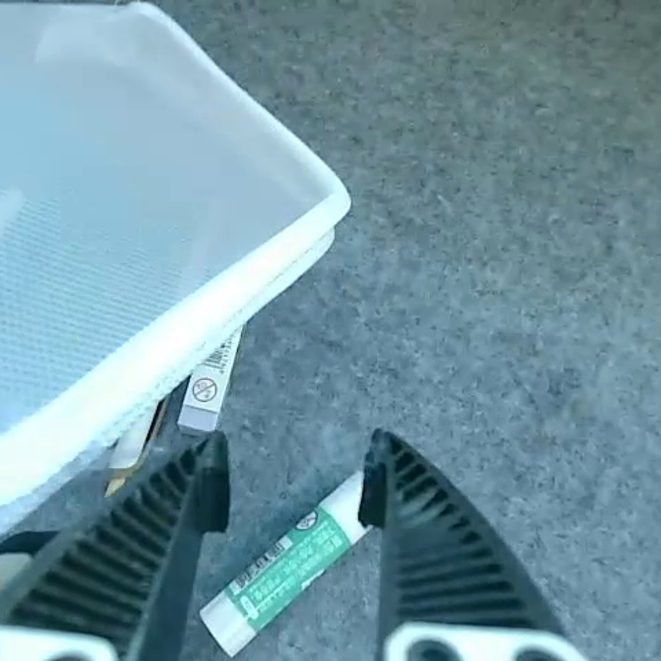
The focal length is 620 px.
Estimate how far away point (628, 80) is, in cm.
34.3
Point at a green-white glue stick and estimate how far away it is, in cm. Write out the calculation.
Position in the image: (280, 579)
Endpoints: (275, 541), (311, 581)
Size in the image = √((311 − 275)² + (581 − 541)²) = 54 px
Actual size ≈ 1.9 cm
Distance from the camera = focal length × actual size ÷ size in the image = 620 × 1.9 ÷ 54 = 21.8 cm
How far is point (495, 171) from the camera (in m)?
0.318
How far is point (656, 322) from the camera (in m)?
0.295
